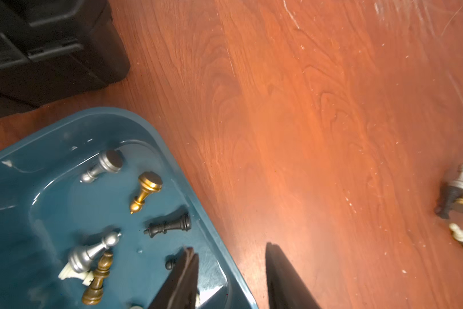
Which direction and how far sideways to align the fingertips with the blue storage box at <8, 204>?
Left by 20cm
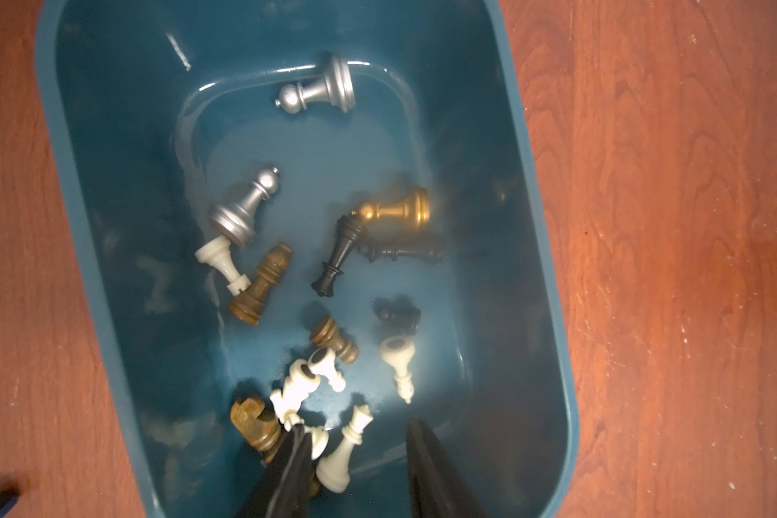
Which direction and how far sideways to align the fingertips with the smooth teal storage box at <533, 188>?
Right by 7cm
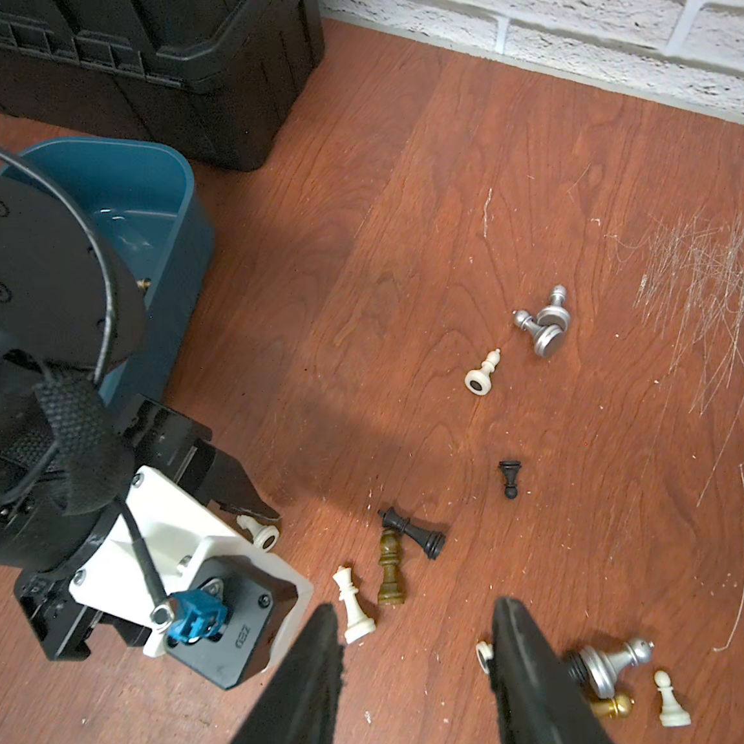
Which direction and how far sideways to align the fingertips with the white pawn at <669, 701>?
Right by 14cm
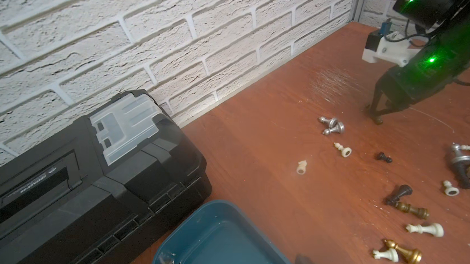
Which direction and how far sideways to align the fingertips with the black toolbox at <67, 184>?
Left by 23cm
